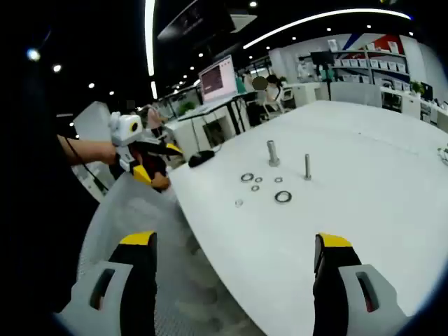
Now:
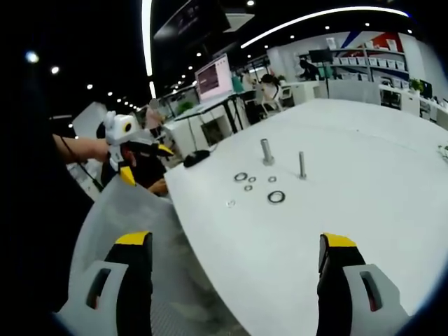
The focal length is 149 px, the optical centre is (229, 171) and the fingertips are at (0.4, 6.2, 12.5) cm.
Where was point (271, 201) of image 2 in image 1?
[278, 201]
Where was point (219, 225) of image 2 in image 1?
[227, 224]
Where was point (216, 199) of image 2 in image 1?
[223, 199]
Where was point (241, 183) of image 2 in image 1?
[247, 183]
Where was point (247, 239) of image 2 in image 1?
[255, 236]
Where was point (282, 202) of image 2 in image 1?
[288, 202]
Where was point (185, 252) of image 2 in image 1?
[192, 251]
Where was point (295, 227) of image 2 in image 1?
[301, 226]
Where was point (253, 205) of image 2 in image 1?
[260, 205]
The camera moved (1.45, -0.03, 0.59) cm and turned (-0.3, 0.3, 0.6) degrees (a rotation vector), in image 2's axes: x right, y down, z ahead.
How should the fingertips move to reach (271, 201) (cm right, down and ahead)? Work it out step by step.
Same point in image 1: (278, 201)
Lens distortion: small
With the camera's turn undone = (278, 201) rotated by (0.3, -0.3, -0.6) degrees = (277, 200)
Shift in x = 277 - 271 = 6 px, too small to triangulate
Depth by eye: about 26.6 cm
Right of the camera: about 7.8 cm
Down from the camera: about 5.7 cm
From the fingertips = (right, down, depth) - fingertips = (7.8, 5.7, 26.6) - (0.4, 6.2, 12.5) = (7.4, -0.5, 14.1) cm
Would closing now pinch that exact spot? no
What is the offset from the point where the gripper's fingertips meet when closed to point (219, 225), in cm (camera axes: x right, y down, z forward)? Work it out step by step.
Same point in image 1: (227, 224)
Lens distortion: small
With the camera's turn undone = (227, 224) rotated by (0.3, -0.3, -0.6) degrees = (227, 223)
Shift in x = 227 - 219 = 8 px, too small to triangulate
Depth by eye: about 25.7 cm
Right of the camera: about -1.8 cm
Down from the camera: about 9.9 cm
From the fingertips = (right, down, depth) - fingertips = (-1.8, 9.9, 25.7) - (0.4, 6.2, 12.5) = (-2.2, 3.7, 13.2) cm
Would closing now pinch that exact spot? no
